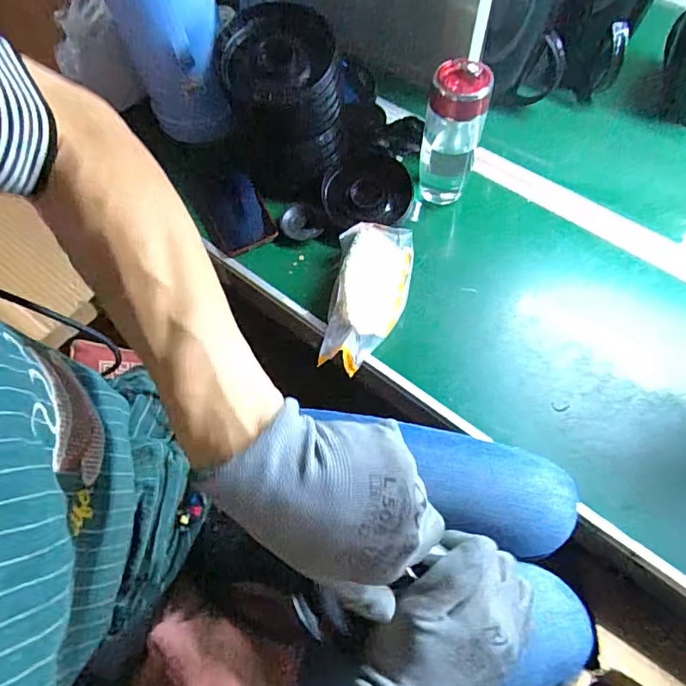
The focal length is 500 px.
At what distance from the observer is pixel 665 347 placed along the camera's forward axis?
597 mm

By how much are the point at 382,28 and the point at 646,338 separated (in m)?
0.569

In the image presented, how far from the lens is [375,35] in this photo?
29.44 inches

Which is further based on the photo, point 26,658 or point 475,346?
point 475,346

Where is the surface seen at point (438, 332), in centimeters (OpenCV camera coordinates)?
(12.0, -1.3, 62.2)

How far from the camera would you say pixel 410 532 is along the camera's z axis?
24.8cm

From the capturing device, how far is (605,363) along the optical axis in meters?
0.590

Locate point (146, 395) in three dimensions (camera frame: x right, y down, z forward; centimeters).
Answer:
(-18.1, 4.9, 45.9)

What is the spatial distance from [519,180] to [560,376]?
32.5cm

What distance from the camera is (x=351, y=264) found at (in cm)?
59.3

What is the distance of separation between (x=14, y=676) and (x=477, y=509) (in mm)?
331

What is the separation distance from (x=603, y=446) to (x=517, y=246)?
277mm

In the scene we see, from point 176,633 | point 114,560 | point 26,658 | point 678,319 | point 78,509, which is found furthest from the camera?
point 678,319

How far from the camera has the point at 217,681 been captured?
0.340m

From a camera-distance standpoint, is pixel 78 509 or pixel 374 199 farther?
pixel 374 199

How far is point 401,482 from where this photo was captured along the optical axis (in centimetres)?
24.7

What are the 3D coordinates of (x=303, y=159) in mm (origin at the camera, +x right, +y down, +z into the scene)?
(-57, -270, 732)

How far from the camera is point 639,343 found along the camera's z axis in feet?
1.969

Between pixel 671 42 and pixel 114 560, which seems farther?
pixel 671 42

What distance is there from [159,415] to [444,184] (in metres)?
0.489

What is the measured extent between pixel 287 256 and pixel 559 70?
20.74 inches

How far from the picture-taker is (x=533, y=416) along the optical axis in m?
0.555

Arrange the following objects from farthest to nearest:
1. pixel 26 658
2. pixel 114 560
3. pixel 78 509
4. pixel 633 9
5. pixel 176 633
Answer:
pixel 633 9
pixel 114 560
pixel 176 633
pixel 78 509
pixel 26 658
